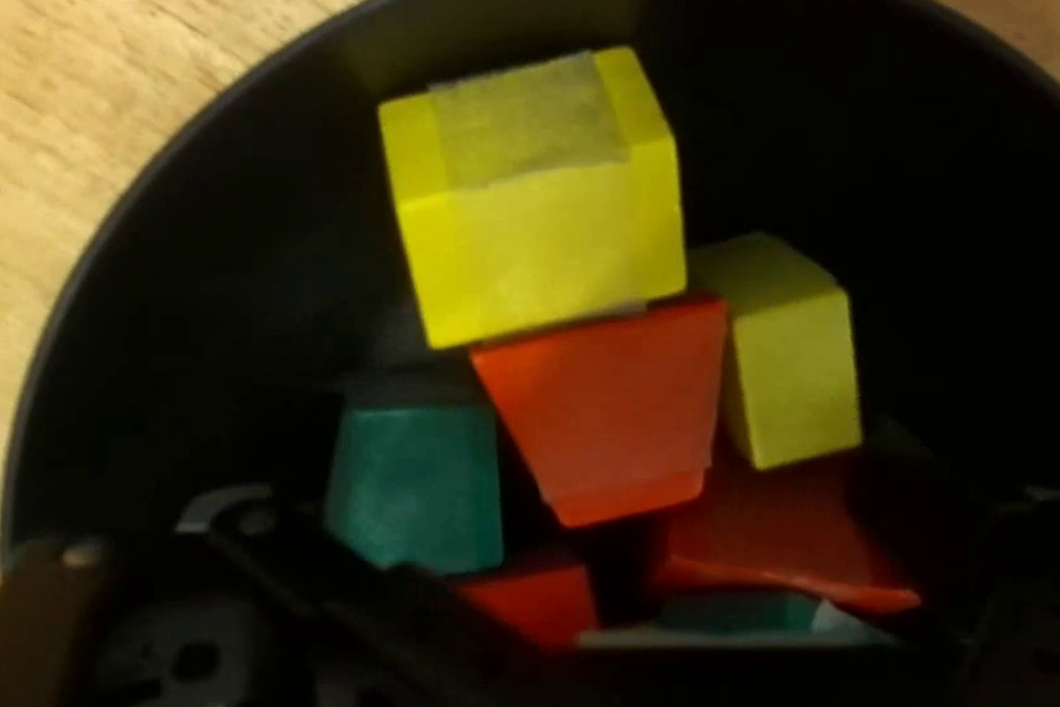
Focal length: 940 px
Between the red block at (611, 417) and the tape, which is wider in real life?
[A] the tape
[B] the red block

B

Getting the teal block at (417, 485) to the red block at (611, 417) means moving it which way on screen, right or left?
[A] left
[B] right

B

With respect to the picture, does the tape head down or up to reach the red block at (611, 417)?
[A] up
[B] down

B

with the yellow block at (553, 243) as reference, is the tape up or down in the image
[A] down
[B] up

B

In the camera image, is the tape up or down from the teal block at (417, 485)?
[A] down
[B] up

B

